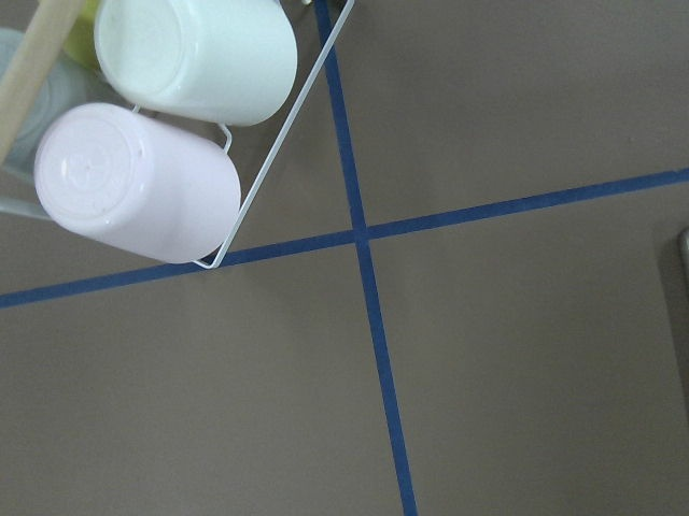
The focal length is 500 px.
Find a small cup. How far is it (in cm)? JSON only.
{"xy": [130, 182], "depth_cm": 21.3}
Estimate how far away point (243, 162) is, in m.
0.374
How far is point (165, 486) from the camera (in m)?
0.376
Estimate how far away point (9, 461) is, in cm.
38.0
